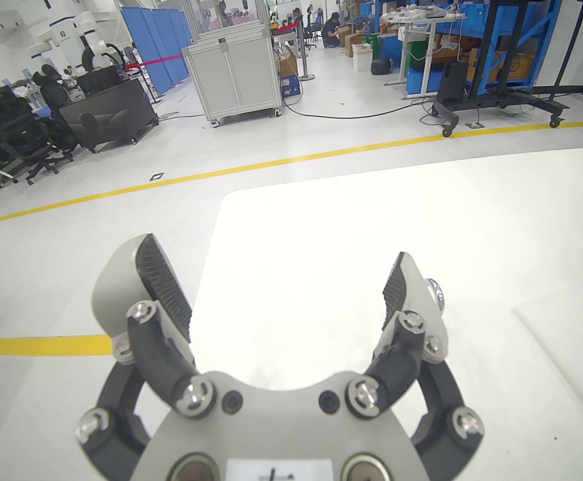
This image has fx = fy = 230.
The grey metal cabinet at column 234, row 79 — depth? The distance between the lens and the grey metal cabinet at column 234, row 79 is 101.2in.
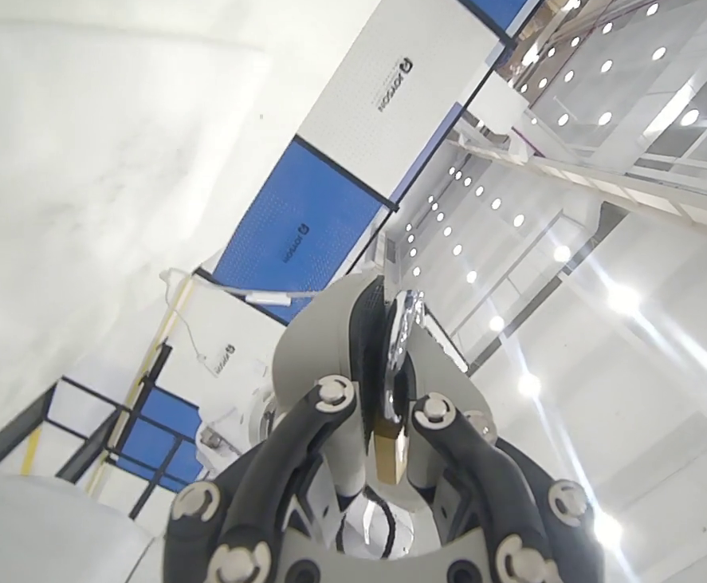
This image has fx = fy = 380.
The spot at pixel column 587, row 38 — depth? The distance between the lens and the spot at pixel column 587, row 38 is 369.4in.
